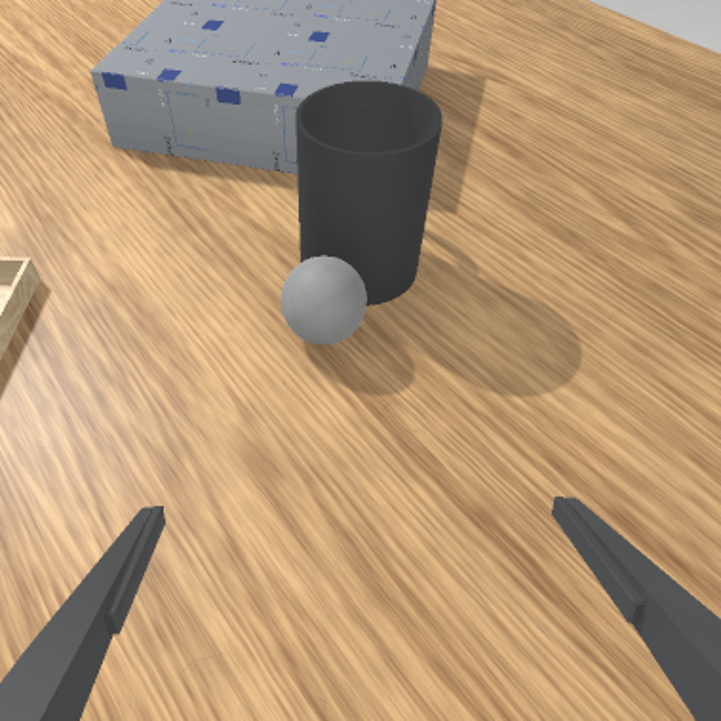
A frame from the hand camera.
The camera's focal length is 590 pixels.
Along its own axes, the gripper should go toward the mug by 22 mm to the right and 69 mm up.
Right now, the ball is 234 mm from the gripper tips.
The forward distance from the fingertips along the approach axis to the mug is 251 mm.
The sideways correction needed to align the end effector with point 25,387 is 199 mm to the left.
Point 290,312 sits 245 mm from the gripper's fingertips.
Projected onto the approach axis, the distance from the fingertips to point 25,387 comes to 236 mm.
